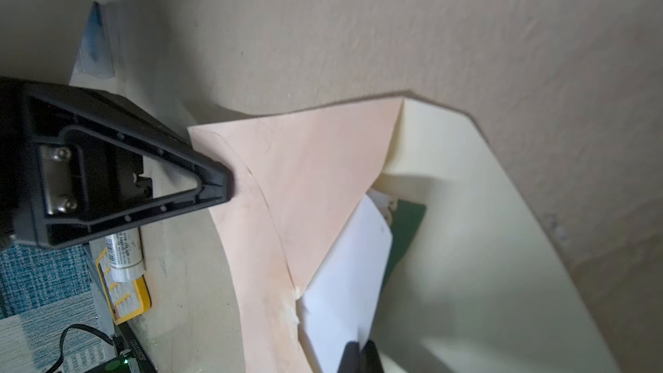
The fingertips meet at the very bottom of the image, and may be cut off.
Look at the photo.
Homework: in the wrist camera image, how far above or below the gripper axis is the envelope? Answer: 5.5 cm up
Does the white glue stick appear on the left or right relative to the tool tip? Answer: left
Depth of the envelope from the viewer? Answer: 10.1 cm
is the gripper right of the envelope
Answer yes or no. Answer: yes
